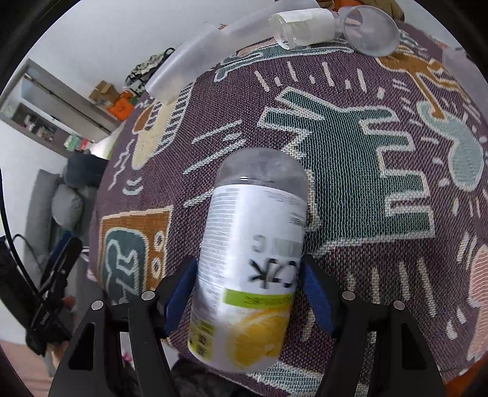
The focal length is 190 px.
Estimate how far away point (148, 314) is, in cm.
6.0
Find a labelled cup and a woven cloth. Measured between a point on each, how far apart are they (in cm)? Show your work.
Labelled cup: pixel (253, 260), depth ≈ 8.5 cm
Woven cloth: pixel (350, 171), depth ≈ 13.4 cm
Difference in the image plane ≈ 9.8 cm
Depth difference = 13.4 - 8.5 = 4.9 cm
Straight-line distance = √(difference in the image plane² + depth difference²) = √(9.8² + 4.9²) = 11.0 cm
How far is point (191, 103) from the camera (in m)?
0.236
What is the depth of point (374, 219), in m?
0.118
